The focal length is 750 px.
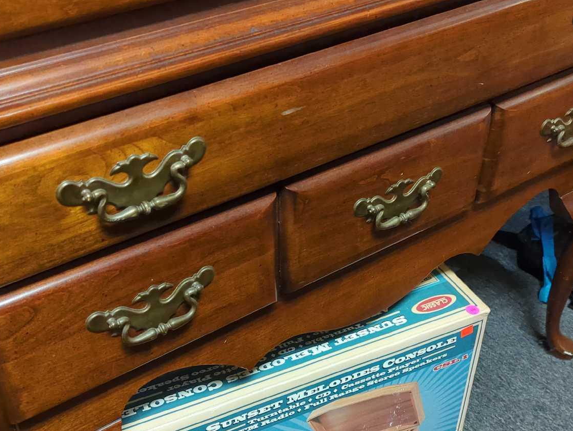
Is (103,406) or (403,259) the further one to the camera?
(403,259)

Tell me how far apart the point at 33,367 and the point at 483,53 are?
51 centimetres

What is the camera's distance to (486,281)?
1484 mm

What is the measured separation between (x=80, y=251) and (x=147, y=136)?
0.10 meters

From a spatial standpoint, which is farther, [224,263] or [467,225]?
[467,225]

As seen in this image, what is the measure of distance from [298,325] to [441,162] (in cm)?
23

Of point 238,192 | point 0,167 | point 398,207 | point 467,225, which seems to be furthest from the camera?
point 467,225

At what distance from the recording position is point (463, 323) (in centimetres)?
99

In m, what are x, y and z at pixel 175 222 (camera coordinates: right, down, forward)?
(-0.10, 0.01, 0.65)

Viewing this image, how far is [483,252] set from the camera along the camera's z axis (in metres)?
1.57

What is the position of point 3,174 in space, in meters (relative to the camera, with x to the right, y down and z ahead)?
(-0.19, -0.03, 0.52)

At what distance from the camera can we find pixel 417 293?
3.38 feet

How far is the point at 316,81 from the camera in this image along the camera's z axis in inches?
25.3

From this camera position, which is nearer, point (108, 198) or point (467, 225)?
point (108, 198)

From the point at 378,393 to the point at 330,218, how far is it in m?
0.36

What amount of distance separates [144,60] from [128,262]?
167 millimetres

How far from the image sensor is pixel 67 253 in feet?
1.91

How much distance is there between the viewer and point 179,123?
1.91ft

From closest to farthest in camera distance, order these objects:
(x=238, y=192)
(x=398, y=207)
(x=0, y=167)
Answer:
(x=0, y=167) < (x=238, y=192) < (x=398, y=207)

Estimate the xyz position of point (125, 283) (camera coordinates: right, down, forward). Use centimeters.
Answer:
(-13, 6, 63)

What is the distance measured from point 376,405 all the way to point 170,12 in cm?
63

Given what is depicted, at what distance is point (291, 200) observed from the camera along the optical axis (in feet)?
2.29

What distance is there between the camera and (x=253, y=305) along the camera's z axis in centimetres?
74
